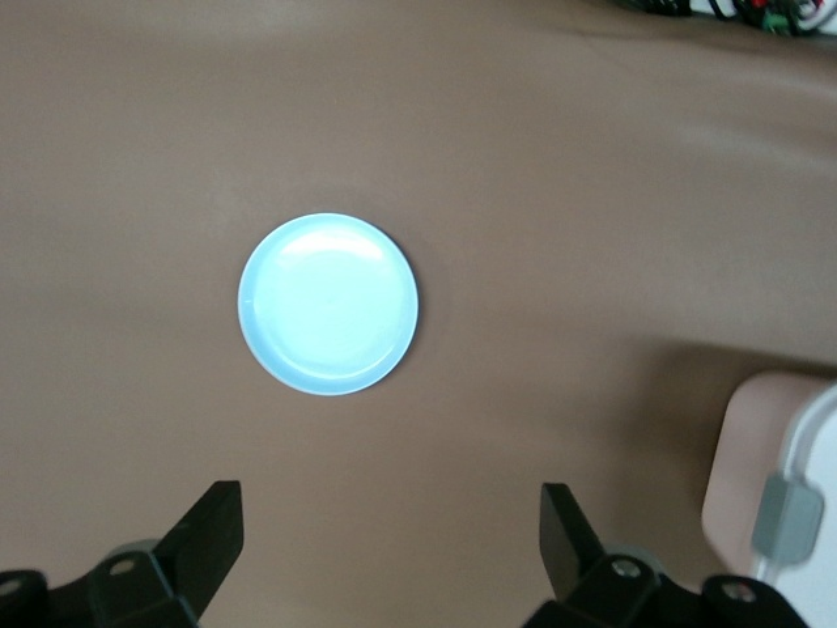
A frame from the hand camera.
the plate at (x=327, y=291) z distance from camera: 52.7 cm.
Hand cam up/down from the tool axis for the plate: Up.
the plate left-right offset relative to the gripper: Left: 8.9 cm.
